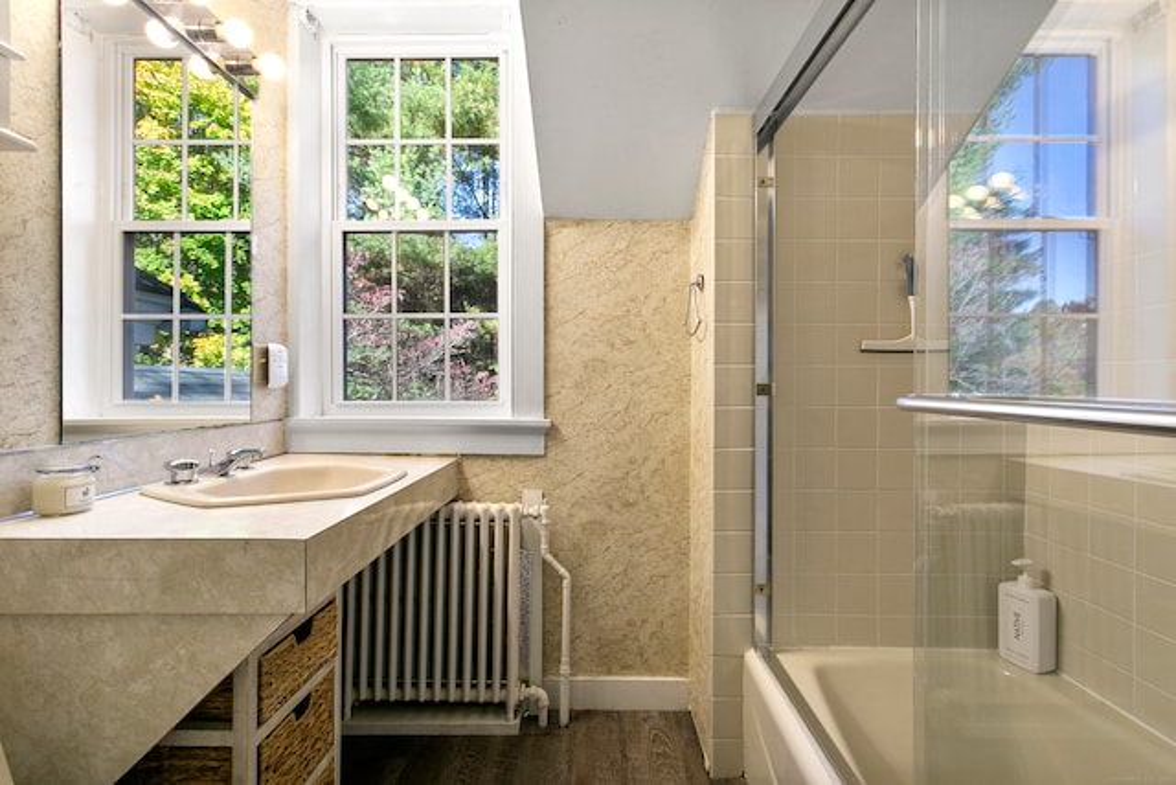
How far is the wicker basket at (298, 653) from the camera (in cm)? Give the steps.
Opposite edges: (333, 599), (259, 723)
Physical size ≈ 29.4 cm
Size in pixels = sqrt((333 - 259)^2 + (723 - 599)^2) = 144 px
Focal length ≈ 620 px
Depth = focal length * physical size / size in pixels = 620 * 29.4 / 144 = 126.6 cm
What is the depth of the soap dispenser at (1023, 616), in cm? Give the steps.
Opposite edges: (1027, 558), (1027, 671)
Physical size ≈ 22.9 cm
Size in pixels = 671 - 558 = 113 px
Depth = focal length * physical size / size in pixels = 620 * 22.9 / 113 = 125.6 cm
